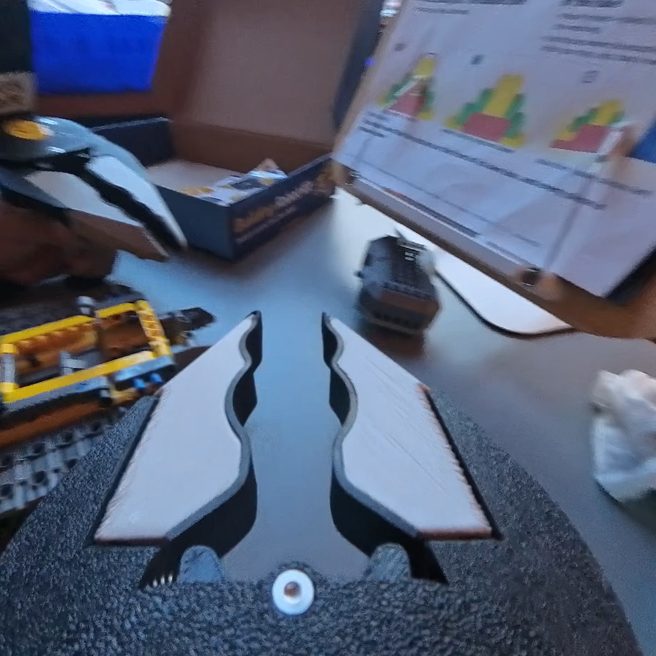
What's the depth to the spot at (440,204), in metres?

0.305 m

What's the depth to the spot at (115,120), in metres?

0.679 m

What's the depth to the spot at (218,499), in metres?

0.064 m

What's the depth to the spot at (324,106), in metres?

0.504 m

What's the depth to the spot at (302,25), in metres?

0.513 m

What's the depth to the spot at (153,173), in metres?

0.565 m

